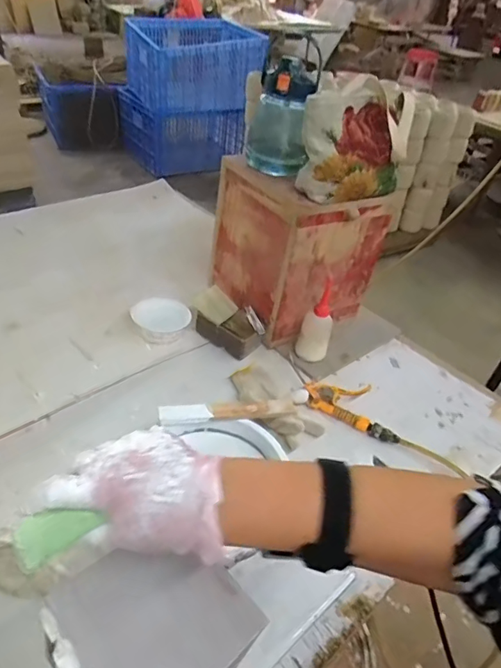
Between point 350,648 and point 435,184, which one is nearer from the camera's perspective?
point 350,648

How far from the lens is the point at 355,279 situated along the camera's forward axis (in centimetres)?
99.3

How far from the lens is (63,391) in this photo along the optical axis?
795 mm

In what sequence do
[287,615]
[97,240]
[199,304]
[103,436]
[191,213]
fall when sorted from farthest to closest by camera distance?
[191,213]
[97,240]
[199,304]
[103,436]
[287,615]

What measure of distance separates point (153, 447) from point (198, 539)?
6.9 centimetres

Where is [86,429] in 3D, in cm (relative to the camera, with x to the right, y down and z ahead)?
(-26.4, 15.3, 75.4)

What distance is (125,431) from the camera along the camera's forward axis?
769 millimetres

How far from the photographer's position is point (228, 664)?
0.310 meters

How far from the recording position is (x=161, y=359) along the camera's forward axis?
911 millimetres

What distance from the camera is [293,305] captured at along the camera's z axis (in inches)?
36.39

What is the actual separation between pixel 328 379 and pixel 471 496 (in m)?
0.617

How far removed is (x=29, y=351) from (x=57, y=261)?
307mm

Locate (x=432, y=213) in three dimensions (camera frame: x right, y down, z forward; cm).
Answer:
(104.0, -68.9, 268.3)

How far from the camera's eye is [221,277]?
3.419 feet

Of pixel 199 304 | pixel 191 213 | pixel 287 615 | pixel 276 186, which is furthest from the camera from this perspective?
pixel 191 213

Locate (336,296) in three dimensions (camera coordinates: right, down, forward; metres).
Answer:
(0.182, -0.079, 0.991)

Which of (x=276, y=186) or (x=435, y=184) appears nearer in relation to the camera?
(x=276, y=186)

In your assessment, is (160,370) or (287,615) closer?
(287,615)

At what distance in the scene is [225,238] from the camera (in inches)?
38.82

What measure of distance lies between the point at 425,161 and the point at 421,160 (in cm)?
4.4

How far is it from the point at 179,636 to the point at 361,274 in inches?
31.94

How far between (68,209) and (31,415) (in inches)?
29.60

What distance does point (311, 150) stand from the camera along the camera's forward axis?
0.754 metres
